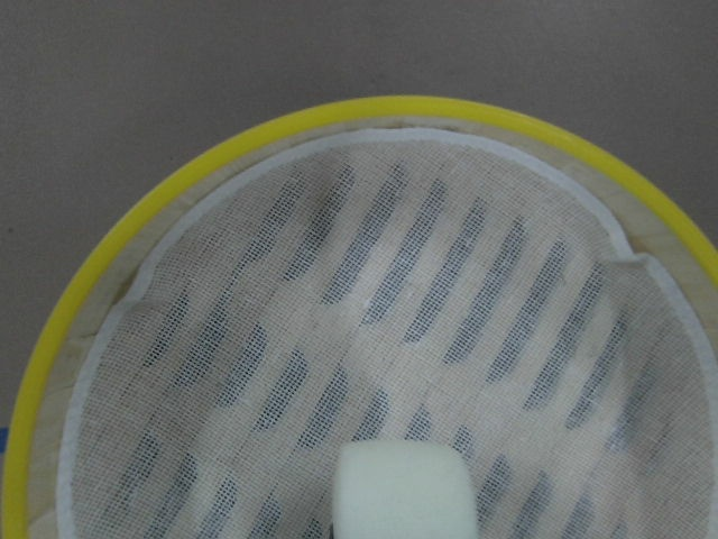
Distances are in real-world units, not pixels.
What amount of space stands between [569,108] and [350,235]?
0.11 meters

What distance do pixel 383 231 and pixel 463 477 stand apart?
0.299 ft

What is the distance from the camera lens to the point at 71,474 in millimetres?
158

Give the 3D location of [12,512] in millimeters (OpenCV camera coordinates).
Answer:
(-92, 64, 137)

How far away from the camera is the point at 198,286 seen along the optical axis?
0.582 feet

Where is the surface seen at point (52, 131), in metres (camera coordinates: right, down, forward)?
(-0.122, -0.056, 0.206)

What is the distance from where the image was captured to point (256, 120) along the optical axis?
0.683 feet

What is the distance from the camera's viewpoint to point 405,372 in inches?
7.09

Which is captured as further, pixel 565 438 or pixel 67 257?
pixel 67 257

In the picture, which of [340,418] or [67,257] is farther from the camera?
[67,257]

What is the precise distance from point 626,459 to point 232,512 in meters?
0.14

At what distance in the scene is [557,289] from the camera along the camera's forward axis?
0.598 feet

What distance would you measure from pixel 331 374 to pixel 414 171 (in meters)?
0.07

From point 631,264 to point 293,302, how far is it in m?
0.11

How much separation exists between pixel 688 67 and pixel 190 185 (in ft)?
0.67

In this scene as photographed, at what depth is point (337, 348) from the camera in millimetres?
179

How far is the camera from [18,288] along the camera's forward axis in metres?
0.20

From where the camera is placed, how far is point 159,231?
0.16 metres

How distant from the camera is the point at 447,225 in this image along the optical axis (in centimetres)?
18.2

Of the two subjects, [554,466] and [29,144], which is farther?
[29,144]

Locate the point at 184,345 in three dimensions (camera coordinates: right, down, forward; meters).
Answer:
(-0.059, 0.025, 0.177)
